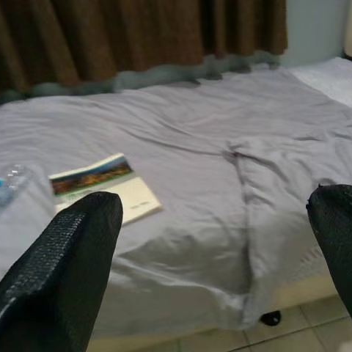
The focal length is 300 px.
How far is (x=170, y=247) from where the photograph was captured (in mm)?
572

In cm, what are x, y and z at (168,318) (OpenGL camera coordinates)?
(-1.5, -28.9, -60.7)

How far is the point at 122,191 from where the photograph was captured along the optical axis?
0.690 m

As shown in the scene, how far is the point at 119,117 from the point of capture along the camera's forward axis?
1095 mm

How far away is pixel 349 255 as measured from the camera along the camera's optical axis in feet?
0.246

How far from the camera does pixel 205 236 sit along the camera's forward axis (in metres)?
0.577

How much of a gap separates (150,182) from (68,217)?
0.642 m

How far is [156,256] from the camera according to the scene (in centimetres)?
56.8

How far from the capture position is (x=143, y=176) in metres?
0.742

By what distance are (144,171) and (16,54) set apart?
2.667 ft

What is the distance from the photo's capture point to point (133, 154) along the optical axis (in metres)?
0.851

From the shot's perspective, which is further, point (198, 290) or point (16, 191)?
point (16, 191)

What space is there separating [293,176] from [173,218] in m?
0.254

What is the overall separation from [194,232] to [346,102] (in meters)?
0.777

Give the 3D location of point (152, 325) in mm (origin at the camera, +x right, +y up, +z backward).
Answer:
(-48, -304, -612)

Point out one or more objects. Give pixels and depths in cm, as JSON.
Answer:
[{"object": "book", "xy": [99, 184], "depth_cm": 73.6}]

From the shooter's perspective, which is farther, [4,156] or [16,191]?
[4,156]

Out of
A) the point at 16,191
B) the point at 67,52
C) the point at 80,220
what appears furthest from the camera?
the point at 67,52
